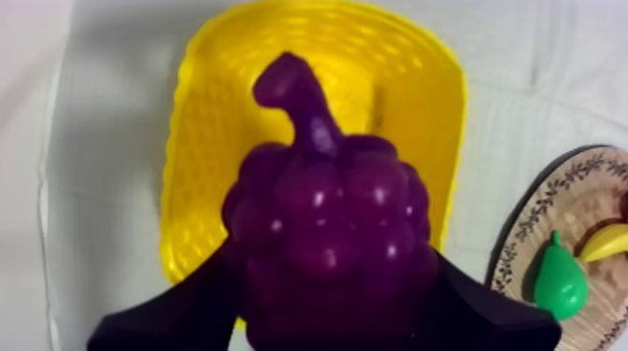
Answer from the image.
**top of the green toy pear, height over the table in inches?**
2.5

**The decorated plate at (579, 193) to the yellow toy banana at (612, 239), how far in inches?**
3.0

